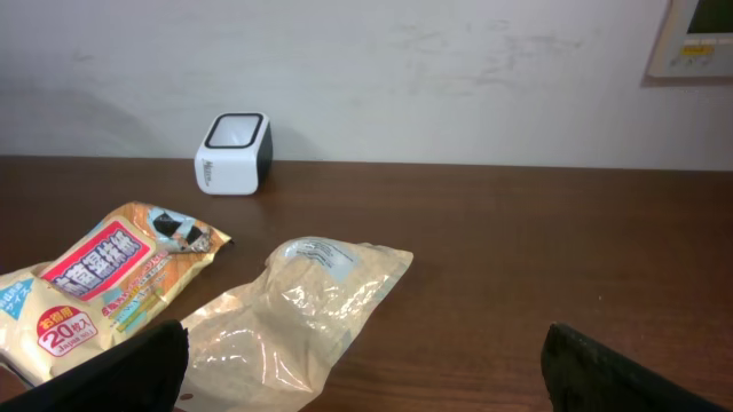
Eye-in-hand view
Query: how much distance between gripper fingers and the white packet at column 273, row 332
In meters, please. Round it. Answer in a sentence.
Result: Measured from the fingertips, the white packet at column 273, row 332 is 0.21 m away.
Query: Quick check: fingertips to the yellow snack bag at column 83, row 299, along the approach axis, how far in meters? Round it. Answer in a sentence.
Result: The approach-axis offset between the TCP and the yellow snack bag at column 83, row 299 is 0.17 m.
Query: What's the sideways correction so the jaws line up with the yellow snack bag at column 83, row 299 in meters? Round it. Answer in a sentence.
Result: Measured sideways from the fingers, the position of the yellow snack bag at column 83, row 299 is 0.23 m left.
